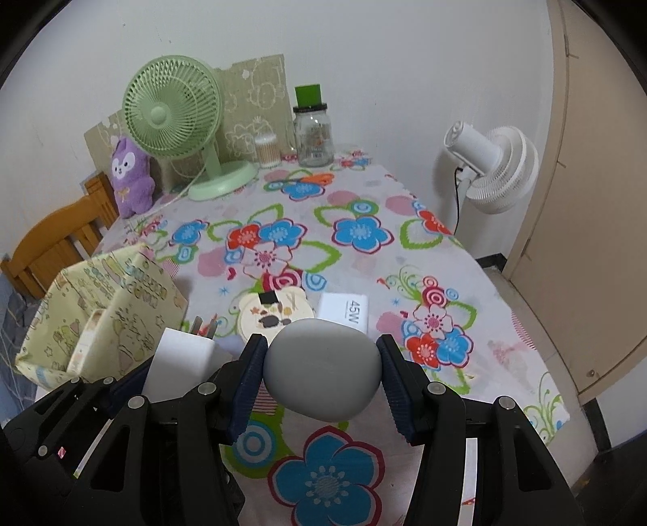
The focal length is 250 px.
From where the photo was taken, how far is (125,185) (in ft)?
1.428

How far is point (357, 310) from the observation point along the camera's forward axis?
21.0cm

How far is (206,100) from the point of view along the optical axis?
0.303m

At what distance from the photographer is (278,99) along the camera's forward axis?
0.493m

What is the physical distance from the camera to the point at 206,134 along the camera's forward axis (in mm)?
360

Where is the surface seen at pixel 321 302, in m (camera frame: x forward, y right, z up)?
(0.222, 0.000, -0.022)

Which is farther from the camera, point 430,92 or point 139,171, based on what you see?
point 430,92

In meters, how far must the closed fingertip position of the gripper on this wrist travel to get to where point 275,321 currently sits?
0.104

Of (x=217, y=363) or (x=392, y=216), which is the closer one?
(x=217, y=363)

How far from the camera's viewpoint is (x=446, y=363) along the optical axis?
188mm

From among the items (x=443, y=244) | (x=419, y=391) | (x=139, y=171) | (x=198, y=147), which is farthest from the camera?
(x=139, y=171)

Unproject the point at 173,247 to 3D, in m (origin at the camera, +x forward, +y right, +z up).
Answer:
(0.357, -0.244, 0.050)

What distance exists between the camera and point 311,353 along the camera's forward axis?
10.5 cm

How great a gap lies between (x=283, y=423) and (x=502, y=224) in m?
1.247

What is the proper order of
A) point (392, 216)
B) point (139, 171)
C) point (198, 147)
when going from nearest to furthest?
1. point (392, 216)
2. point (198, 147)
3. point (139, 171)

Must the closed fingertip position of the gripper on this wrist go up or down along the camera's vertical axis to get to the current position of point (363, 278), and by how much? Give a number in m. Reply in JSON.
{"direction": "up", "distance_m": 0.035}

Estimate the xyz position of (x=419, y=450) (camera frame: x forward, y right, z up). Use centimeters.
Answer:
(14.1, 7.2, -12.9)

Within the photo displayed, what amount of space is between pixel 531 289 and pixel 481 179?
2.657 feet

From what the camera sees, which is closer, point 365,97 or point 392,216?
point 392,216

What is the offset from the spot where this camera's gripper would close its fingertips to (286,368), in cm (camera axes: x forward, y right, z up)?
(-2.6, -1.7, -0.3)

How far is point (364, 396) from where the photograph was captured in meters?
0.094

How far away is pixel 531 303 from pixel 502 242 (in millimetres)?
363

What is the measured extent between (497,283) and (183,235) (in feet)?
4.585

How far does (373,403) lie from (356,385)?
0.101 m

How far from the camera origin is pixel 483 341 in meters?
0.196

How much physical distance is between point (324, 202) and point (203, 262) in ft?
0.686

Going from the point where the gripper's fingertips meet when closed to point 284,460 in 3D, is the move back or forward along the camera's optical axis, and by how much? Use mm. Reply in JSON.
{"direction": "forward", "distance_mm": 20}
